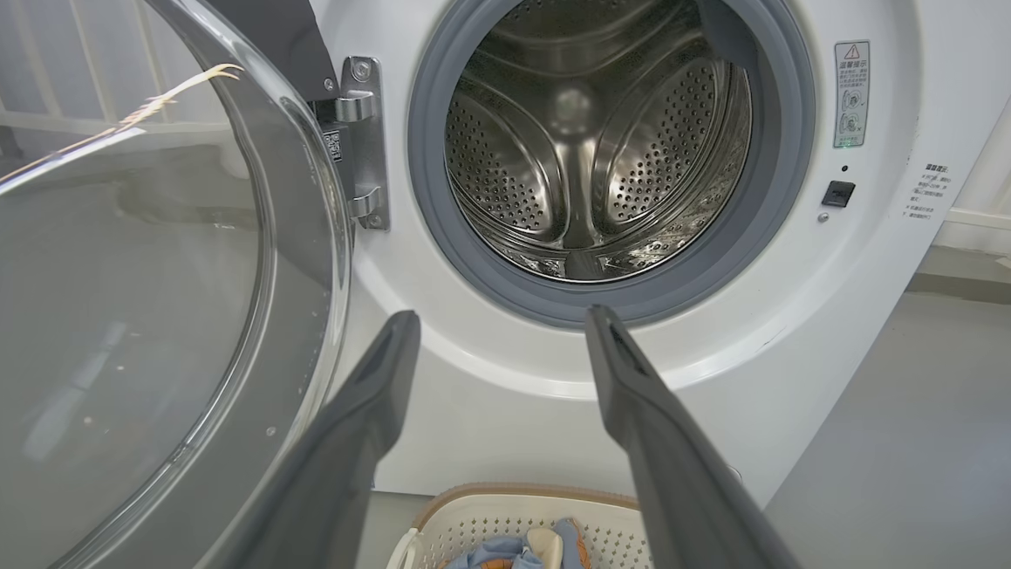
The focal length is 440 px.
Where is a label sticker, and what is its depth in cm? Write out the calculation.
Location: (850, 51)
Edges: (851, 147), (852, 42)
Size in the image = √((852 - 851)² + (147 - 42)²) = 105 px
Physical size ≈ 7.7 cm
Distance = focal length · physical size / size in the image = 440 · 7.7 / 105 = 32.3 cm
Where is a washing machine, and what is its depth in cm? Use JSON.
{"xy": [517, 131], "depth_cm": 63.0}
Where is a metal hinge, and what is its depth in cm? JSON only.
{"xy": [351, 116], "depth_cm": 30.3}
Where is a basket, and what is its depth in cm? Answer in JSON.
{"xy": [482, 510], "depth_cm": 43.8}
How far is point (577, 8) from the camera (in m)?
0.503
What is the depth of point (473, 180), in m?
0.640
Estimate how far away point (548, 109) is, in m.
0.618
